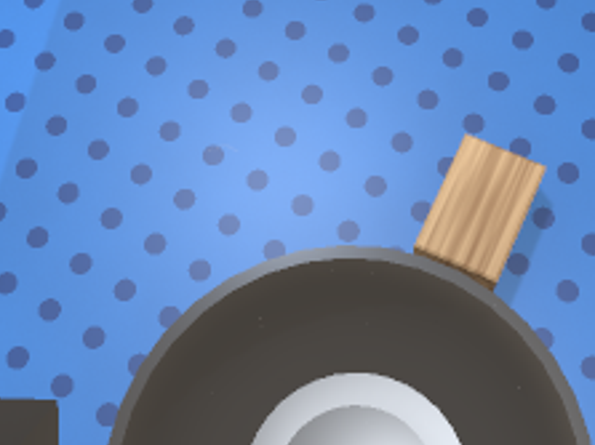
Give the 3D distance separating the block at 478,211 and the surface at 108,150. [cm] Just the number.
10.6
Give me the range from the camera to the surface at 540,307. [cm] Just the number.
26.5
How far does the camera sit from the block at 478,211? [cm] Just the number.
25.4
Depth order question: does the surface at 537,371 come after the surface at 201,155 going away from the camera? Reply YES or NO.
NO.
